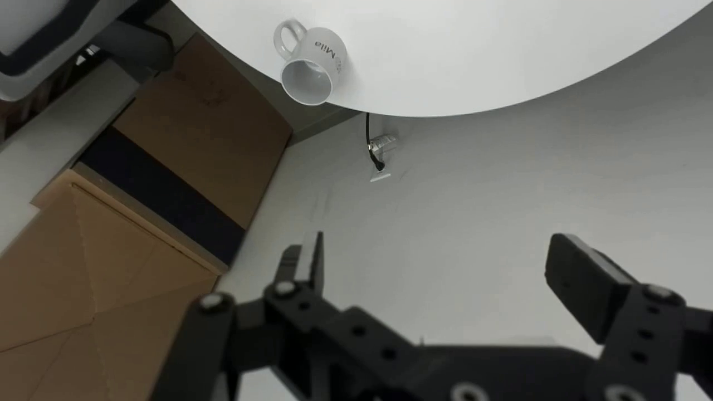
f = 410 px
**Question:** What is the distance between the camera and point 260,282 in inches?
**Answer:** 50.5

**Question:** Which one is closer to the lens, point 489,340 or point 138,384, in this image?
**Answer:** point 489,340

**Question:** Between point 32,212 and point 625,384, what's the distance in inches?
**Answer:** 64.2

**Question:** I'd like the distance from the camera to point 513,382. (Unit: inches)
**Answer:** 3.4

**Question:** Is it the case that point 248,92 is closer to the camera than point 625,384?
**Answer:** No

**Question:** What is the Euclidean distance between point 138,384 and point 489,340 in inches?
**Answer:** 37.2

